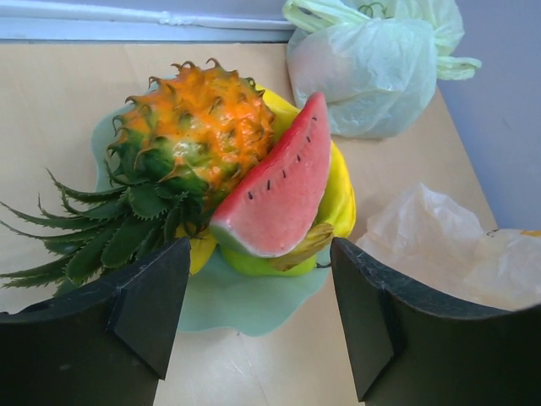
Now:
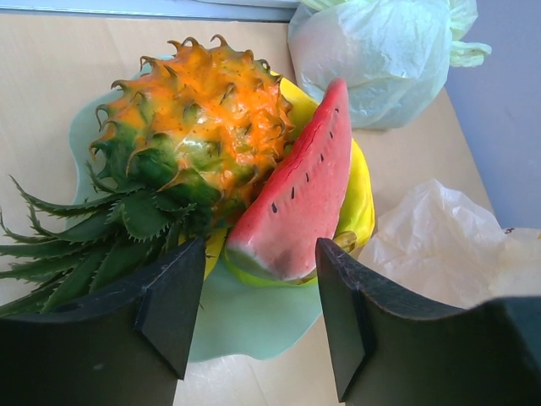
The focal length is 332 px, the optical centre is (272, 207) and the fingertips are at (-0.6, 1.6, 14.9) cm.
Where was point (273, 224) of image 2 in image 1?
[249, 208]
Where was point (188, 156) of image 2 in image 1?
[183, 154]
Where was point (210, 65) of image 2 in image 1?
[204, 83]
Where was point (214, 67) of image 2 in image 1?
[206, 84]
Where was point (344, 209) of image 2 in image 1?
[324, 205]
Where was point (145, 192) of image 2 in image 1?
[150, 184]
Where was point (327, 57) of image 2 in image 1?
[319, 74]
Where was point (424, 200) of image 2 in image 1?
[409, 202]
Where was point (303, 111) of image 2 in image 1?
[288, 120]
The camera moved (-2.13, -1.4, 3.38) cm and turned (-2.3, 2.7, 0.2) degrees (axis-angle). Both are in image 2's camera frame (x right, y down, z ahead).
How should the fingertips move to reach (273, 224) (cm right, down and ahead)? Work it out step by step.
Same point in image 1: (249, 208)
Lens distortion: small
Without the rotation = (249, 208) rotated by (2.3, -2.7, -0.2) degrees = (233, 195)
Shift in x = 233 - 273 = -40 px
Pixels from centre = 233 - 272 = -39 px
Depth = (focal length · move right - pixels from centre · move ahead) / shift = (332 · (-2.13) - (-39) · 3.38) / (-40) = (-707.16 - (-131.82)) / (-40) = -575.34 / (-40) = 14.4 cm
Right of the camera = (x - centre x) · depth / focal length = (273 - 272) · 14.4 / 332 = 0.0 cm
Down from the camera = (y - centre y) · depth / focal length = (224 - 207) · 14.4 / 332 = 0.7 cm
Offset = (right, down, depth) - fingertips = (0.0, 0.7, 14.4) - (-0.6, 1.6, 14.9) = (0.6, -0.9, -0.5) cm
If I closed now, would that point be between the fingertips? yes
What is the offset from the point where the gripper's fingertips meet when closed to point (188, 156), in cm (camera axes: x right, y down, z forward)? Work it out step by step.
Same point in image 1: (183, 154)
Lens distortion: small
Without the rotation = (183, 154) rotated by (2.3, -2.7, -0.2) degrees = (165, 140)
Shift in x = 165 - 188 = -23 px
Pixels from centre = 165 - 272 = -107 px
Depth = (focal length · move right - pixels from centre · move ahead) / shift = (332 · (-2.13) - (-107) · 3.38) / (-23) = (-707.16 - (-361.66)) / (-23) = -345.5 / (-23) = 15.0 cm
Right of the camera = (x - centre x) · depth / focal length = (188 - 272) · 15.0 / 332 = -3.8 cm
Down from the camera = (y - centre y) · depth / focal length = (156 - 207) · 15.0 / 332 = -2.3 cm
Offset = (right, down, depth) - fingertips = (-3.8, -2.3, 15.0) - (-0.6, 1.6, 14.9) = (-3.2, -3.9, 0.1) cm
If I closed now, would that point be between the fingertips? no
